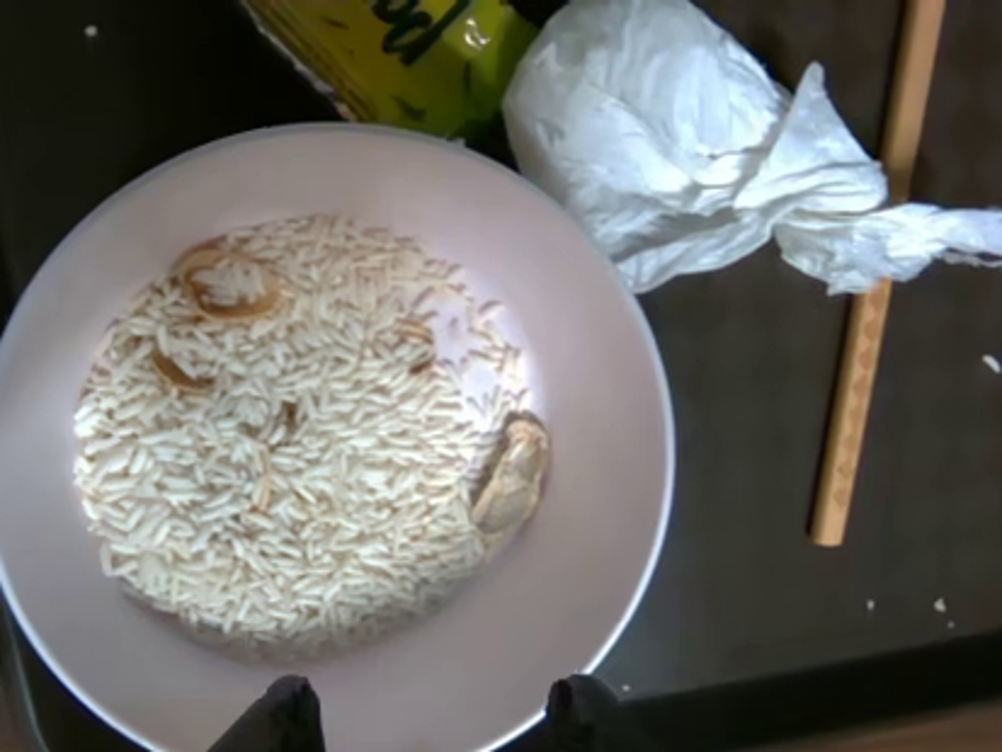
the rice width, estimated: 8.4 cm
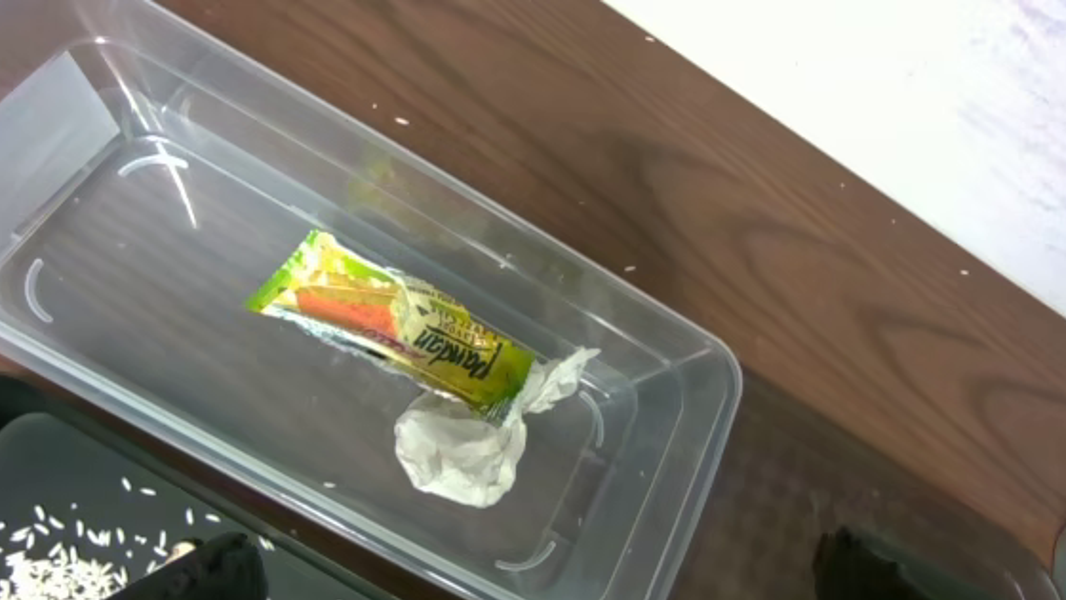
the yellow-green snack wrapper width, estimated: 4.3 cm
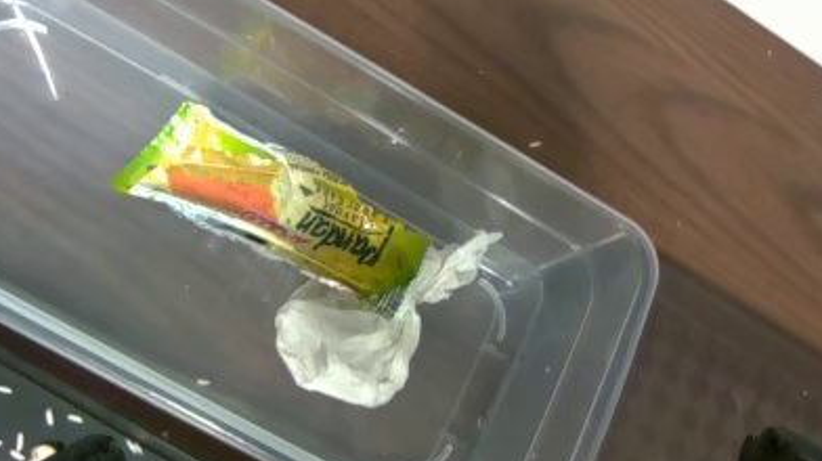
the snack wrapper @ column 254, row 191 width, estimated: 4.4 cm
